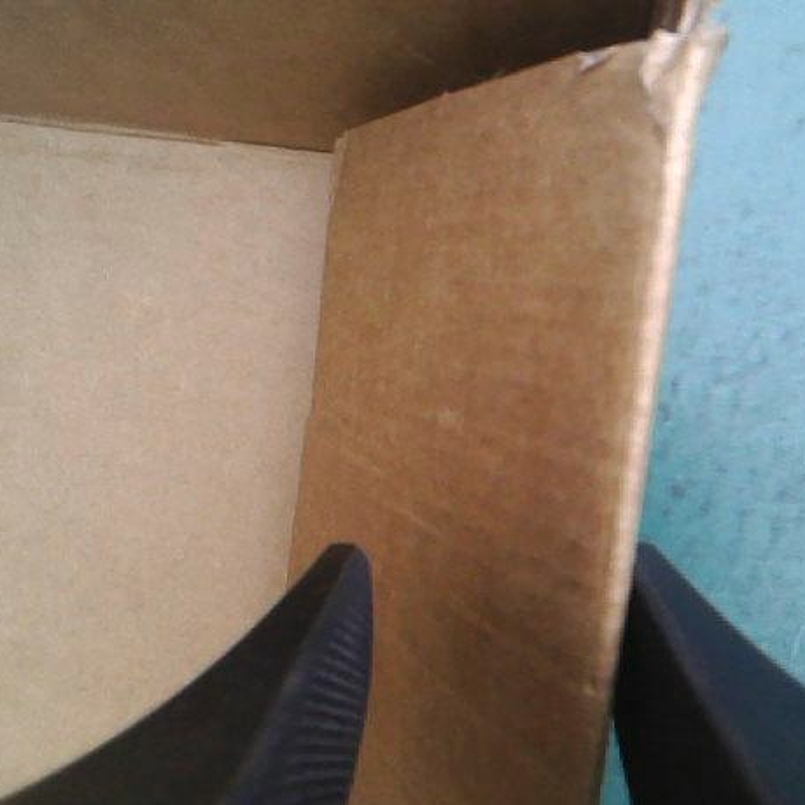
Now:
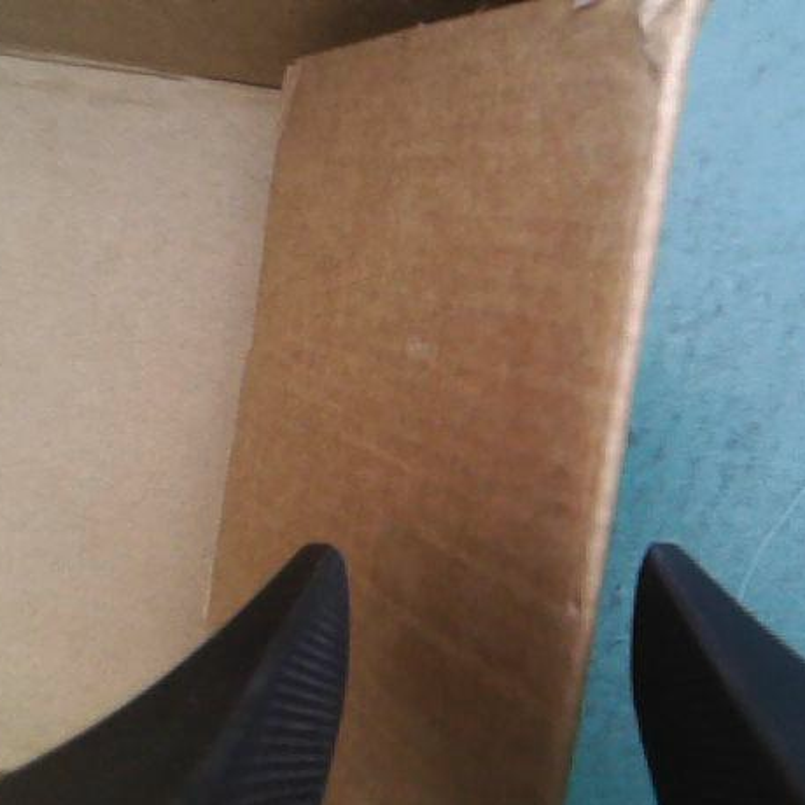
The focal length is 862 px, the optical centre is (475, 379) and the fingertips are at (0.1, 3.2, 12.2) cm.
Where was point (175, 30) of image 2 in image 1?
[211, 98]
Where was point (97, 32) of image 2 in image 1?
[133, 101]
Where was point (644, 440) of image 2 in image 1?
[691, 492]
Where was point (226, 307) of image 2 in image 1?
[264, 367]
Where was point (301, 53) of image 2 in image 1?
[347, 124]
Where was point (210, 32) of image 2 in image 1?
[247, 100]
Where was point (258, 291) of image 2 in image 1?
[314, 357]
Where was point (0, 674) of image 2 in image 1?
[48, 731]
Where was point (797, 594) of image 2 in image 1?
out of view
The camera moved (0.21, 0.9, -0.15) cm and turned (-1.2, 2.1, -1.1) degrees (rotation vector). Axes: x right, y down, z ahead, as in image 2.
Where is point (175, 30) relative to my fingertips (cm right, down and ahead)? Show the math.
Same point in image 1: (211, 98)
Lens distortion: small
Without the rotation = (211, 98) rotated by (1.2, -2.1, 1.1) degrees = (180, 69)
Disparity in y = 69 − 30 = 39 px
Pixels from centre = 69 − 379 = -310 px
Depth = (focal length × move down − pixels from centre × move ahead) / disparity = (862 × 0.9 − (-310) × (-0.15)) / 39 = (775.8 − 46.5) / 39 = 729.3 / 39 = 18.7 cm
Right of the camera = (x − centre x) × depth / focal length = (175 − 475) × 18.7 / 862 = -6.5 cm
Down from the camera = (y − centre y) × depth / focal length = (30 − 379) × 18.7 / 862 = -7.6 cm
From the fingertips = (right, down, depth) − fingertips = (-6.5, -7.6, 18.7) − (0.1, 3.2, 12.2) = (-6.6, -10.8, 6.5) cm
Between the fingers? no
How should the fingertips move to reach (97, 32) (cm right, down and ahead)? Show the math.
Same point in image 1: (133, 101)
Lens distortion: small
Without the rotation = (133, 101) rotated by (1.2, -2.1, 1.1) degrees = (99, 69)
Disparity in y = 69 − 32 = 37 px
Pixels from centre = 69 − 379 = -310 px
Depth = (focal length × move down − pixels from centre × move ahead) / disparity = (862 × 0.9 − (-310) × (-0.15)) / 37 = (775.8 − 46.5) / 37 = 729.3 / 37 = 19.7 cm
Right of the camera ≈ -8.5 cm
Down from the camera ≈ -7.8 cm
From the fingertips = (right, down, depth) − fingertips = (-8.5, -7.8, 19.7) − (0.1, 3.2, 12.2) = (-8.6, -11.0, 7.5) cm
Between the fingers? no
